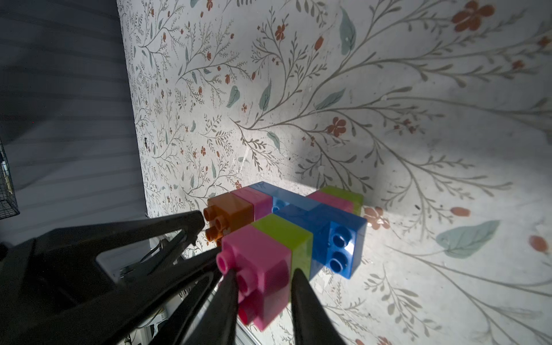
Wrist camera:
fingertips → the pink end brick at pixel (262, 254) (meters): 0.015
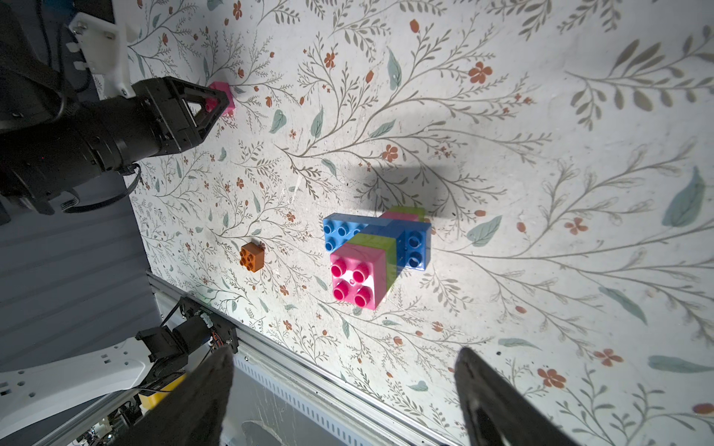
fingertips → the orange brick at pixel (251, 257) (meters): 0.321
